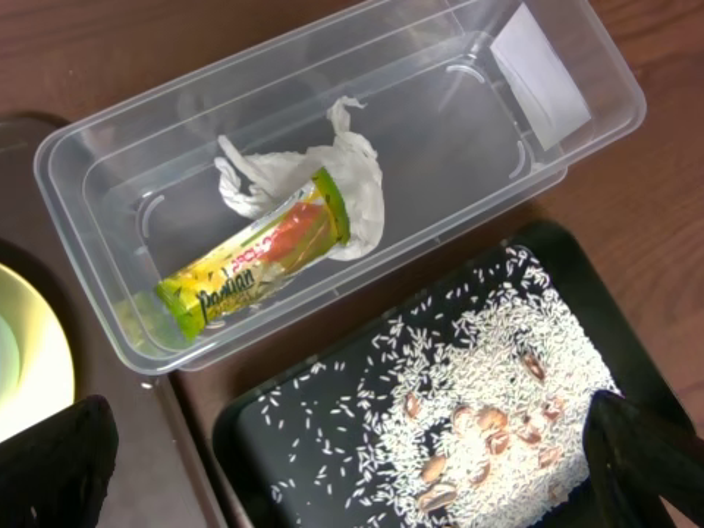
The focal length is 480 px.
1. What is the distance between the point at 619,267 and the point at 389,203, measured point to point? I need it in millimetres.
186
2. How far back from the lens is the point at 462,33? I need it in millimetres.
359
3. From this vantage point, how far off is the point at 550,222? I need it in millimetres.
364
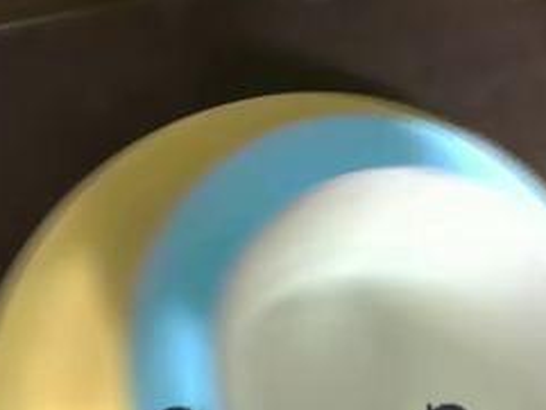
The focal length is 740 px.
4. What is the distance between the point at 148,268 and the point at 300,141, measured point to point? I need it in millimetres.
48
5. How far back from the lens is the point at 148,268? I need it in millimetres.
172
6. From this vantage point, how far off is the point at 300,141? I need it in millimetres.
184
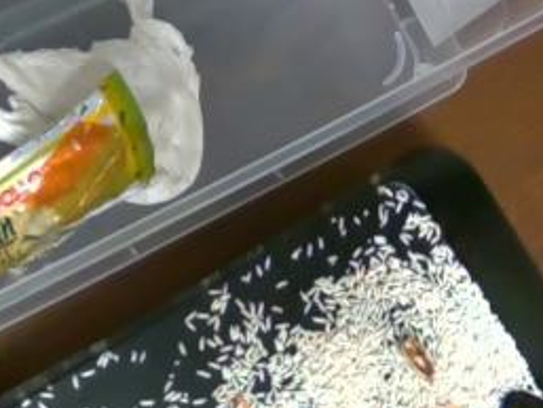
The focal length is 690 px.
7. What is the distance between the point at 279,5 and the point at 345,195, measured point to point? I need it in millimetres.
108
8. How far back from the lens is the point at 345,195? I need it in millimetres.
367
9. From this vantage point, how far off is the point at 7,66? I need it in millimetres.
296
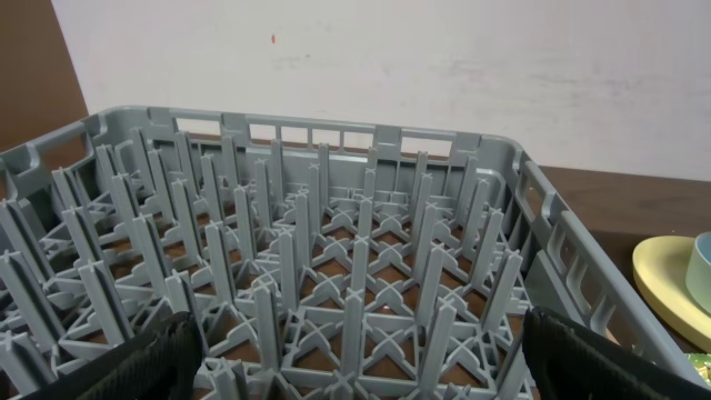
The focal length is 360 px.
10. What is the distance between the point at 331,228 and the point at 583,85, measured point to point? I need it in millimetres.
441
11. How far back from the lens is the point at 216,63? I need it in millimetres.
580
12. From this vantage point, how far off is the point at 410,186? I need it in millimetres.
464
